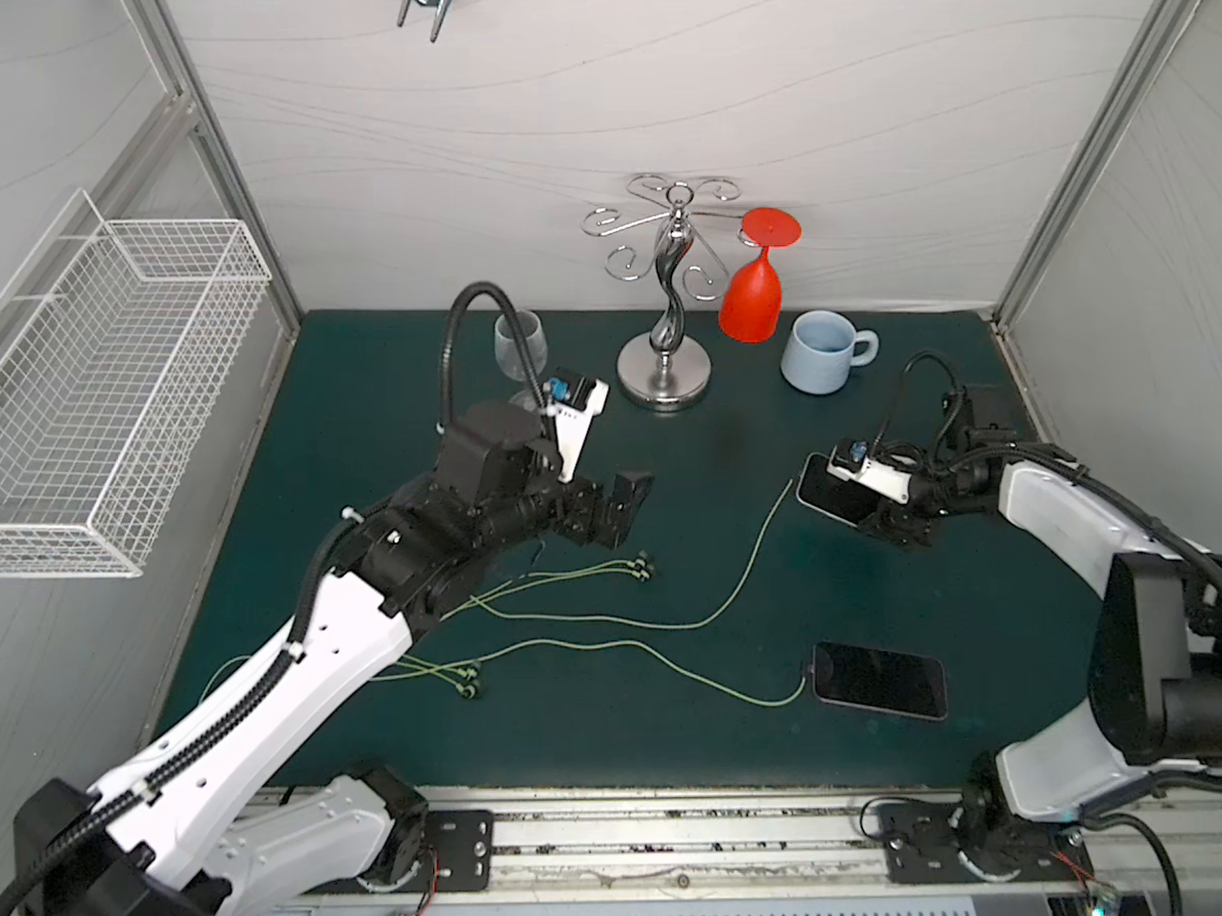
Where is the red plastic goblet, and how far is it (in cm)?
(752, 294), 99.3 cm
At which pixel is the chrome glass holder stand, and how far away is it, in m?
(669, 371), 1.158 m
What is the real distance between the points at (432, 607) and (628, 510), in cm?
19.6
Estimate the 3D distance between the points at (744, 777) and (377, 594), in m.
0.505
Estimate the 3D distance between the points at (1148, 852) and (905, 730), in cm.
23.1
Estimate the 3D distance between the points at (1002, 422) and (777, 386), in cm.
43.7
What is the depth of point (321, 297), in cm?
123.6
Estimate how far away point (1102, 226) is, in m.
1.038
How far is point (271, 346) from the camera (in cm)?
122.4
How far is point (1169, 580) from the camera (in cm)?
47.3
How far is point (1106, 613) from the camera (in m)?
0.500
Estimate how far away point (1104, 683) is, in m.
0.503
